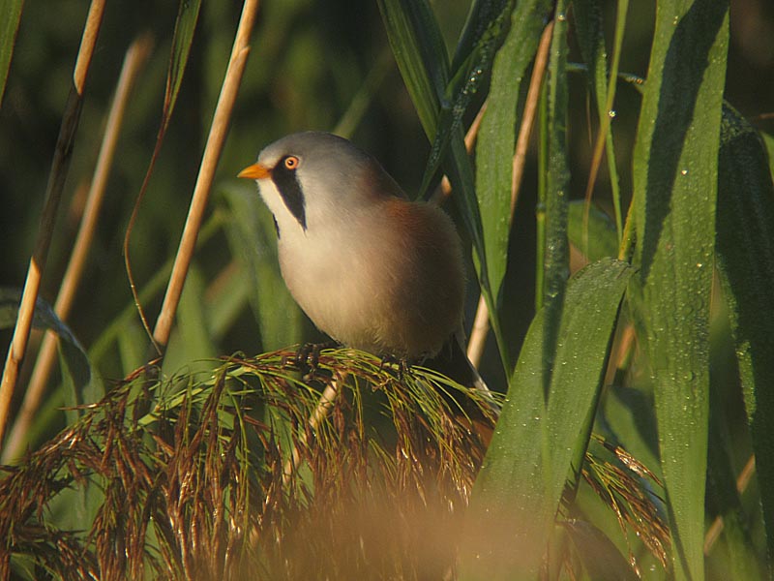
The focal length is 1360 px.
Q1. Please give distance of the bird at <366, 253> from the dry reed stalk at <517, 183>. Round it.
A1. 5 cm

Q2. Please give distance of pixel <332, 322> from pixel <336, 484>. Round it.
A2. 9 cm

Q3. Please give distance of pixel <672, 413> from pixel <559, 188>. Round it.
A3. 5 cm

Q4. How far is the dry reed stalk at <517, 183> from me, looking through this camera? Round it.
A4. 40 cm

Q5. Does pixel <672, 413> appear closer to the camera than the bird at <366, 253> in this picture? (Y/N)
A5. Y

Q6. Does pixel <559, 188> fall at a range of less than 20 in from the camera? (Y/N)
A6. Y

